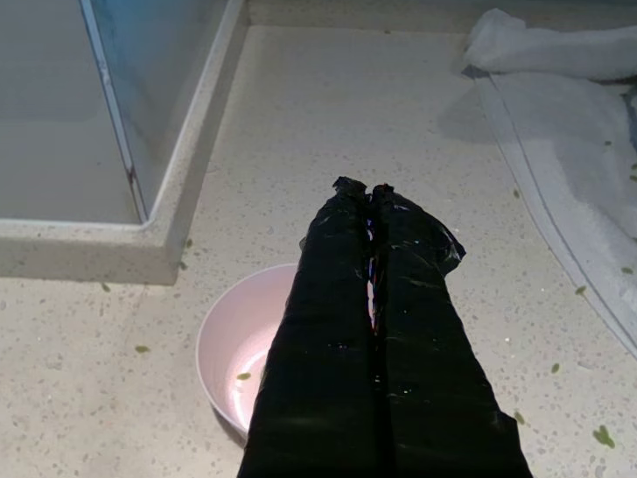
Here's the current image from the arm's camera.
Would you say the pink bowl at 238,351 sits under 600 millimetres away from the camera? yes
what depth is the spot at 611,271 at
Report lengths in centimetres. approximately 41.6 centimetres
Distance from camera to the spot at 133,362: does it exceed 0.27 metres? yes
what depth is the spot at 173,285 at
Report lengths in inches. approximately 15.7 inches
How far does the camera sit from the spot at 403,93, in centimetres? approximately 58.8 centimetres
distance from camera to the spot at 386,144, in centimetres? approximately 52.6 centimetres
